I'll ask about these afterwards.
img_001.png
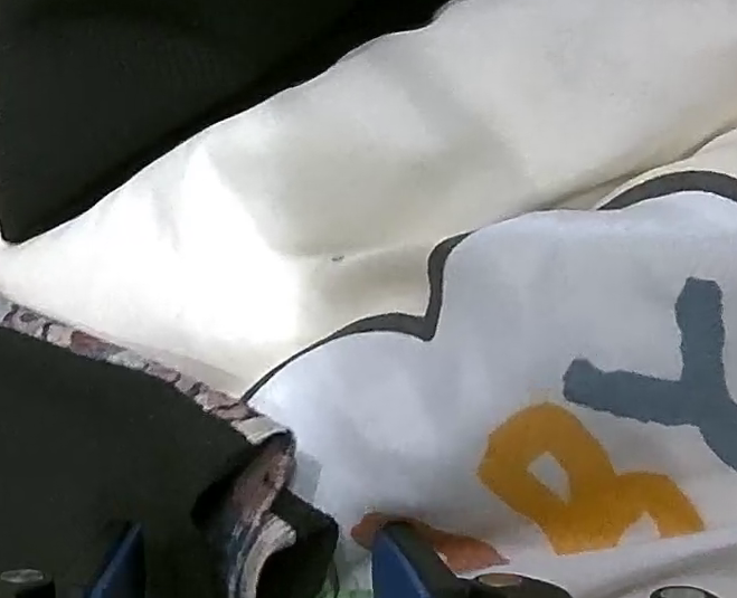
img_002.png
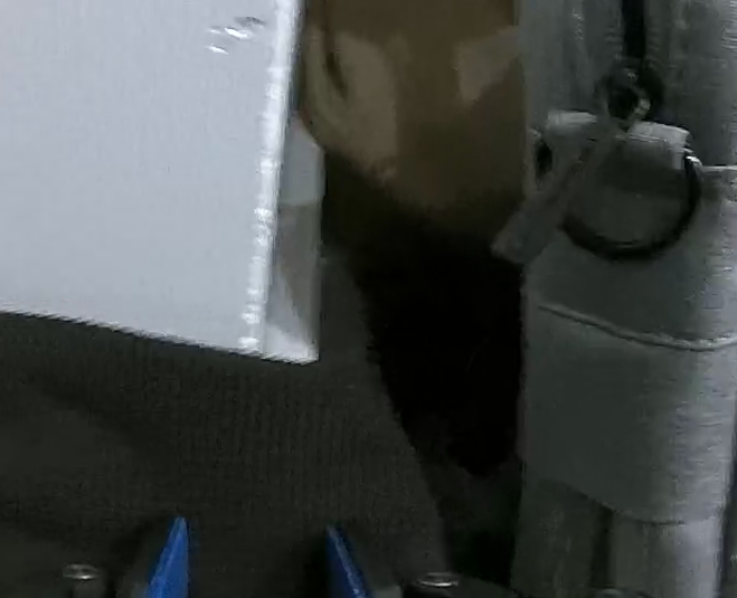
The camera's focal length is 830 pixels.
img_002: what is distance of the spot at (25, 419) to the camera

Roughly 12.4 cm.

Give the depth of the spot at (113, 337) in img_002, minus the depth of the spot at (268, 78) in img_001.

-5.1 cm.

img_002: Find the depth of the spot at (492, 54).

Roughly 36.3 cm.

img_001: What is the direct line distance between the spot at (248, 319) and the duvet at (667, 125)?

Roughly 10.0 cm.

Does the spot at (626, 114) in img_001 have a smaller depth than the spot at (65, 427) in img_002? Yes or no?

No.

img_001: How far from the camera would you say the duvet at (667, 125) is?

Roughly 14.5 cm.

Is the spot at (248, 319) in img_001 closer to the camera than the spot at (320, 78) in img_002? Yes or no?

Yes.

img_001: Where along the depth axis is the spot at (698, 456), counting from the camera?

Roughly 13.6 cm.

